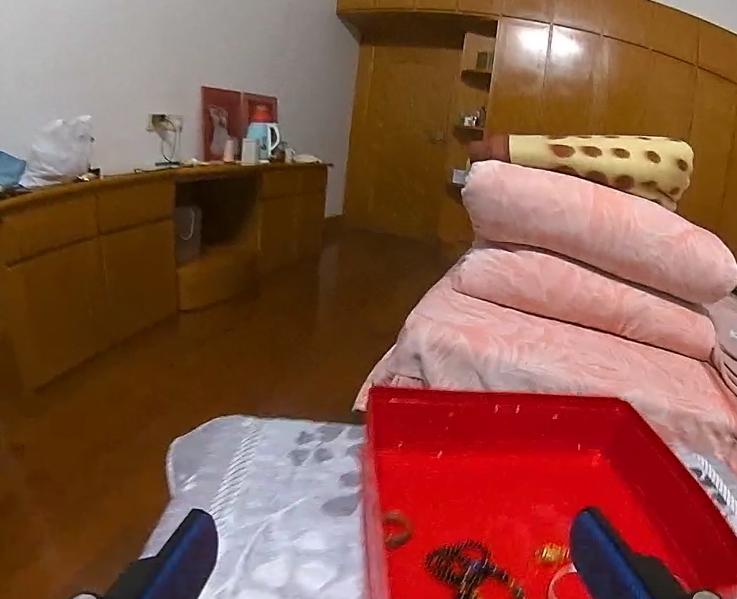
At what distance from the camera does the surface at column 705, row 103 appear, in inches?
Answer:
92.1 in.
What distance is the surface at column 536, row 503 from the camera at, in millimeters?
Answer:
311 mm.
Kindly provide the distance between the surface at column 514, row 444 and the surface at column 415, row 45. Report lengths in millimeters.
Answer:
3938 mm.
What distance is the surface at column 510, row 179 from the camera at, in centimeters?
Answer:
86.6 cm.
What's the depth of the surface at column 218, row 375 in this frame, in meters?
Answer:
1.409 m.
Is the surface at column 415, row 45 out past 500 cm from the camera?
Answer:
No.
